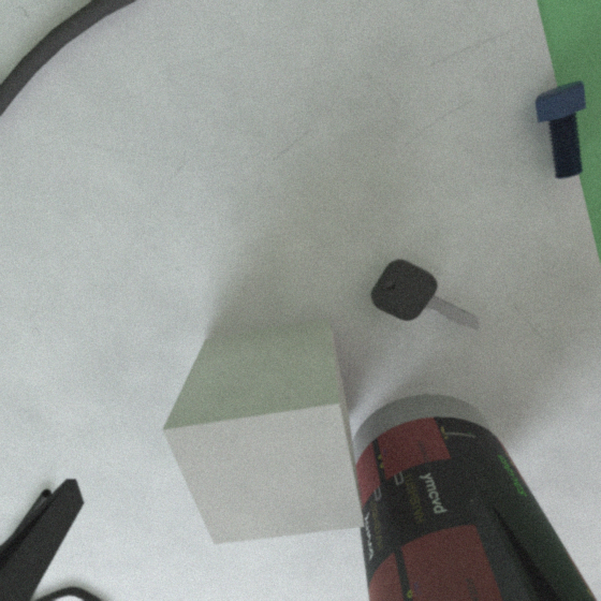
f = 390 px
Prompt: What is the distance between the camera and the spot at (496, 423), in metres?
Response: Around 0.183 m.

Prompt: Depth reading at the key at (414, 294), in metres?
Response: I'd estimate 0.153 m.

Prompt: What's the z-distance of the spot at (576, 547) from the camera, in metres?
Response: 0.219 m from the camera.

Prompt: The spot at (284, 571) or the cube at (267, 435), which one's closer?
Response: The nearer one is the cube at (267, 435).

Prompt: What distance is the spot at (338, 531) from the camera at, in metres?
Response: Around 0.217 m.

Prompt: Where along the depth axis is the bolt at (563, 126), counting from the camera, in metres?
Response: I'd estimate 0.122 m.

